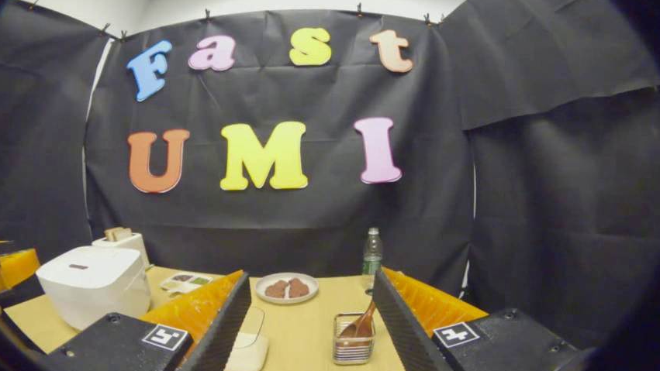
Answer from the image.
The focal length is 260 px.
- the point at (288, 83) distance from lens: 1.011 m
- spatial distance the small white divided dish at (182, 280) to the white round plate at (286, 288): 0.373 m
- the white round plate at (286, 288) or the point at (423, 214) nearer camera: The white round plate at (286, 288)
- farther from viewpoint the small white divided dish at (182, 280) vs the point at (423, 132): The point at (423, 132)
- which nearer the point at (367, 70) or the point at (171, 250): The point at (171, 250)
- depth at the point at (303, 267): 0.967 m
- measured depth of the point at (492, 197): 0.895 m
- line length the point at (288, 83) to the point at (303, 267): 0.904 m
